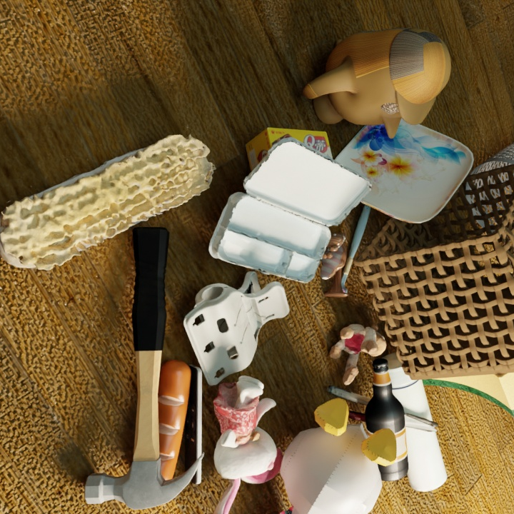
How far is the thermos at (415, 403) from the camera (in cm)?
108.1
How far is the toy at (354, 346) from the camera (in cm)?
101.5
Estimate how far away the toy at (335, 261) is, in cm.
99.0
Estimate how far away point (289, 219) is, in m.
0.850
